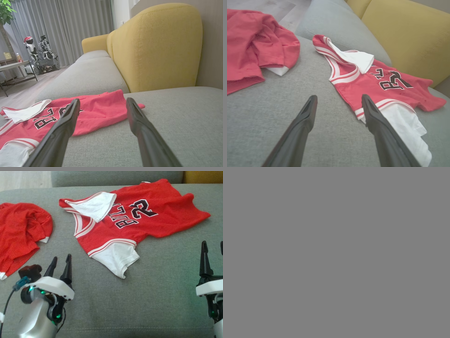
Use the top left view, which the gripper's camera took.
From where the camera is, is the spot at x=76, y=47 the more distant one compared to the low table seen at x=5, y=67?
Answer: Yes
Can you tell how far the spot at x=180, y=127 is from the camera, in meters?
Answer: Roughly 0.244m.
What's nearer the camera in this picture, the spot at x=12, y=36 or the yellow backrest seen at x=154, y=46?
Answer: Pretty sure it's the yellow backrest seen at x=154, y=46.
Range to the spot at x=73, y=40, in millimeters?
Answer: That's 3517mm.
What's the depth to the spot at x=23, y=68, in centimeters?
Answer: Close to 295.4cm.
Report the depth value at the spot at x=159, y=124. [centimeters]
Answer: 25.9cm from the camera.
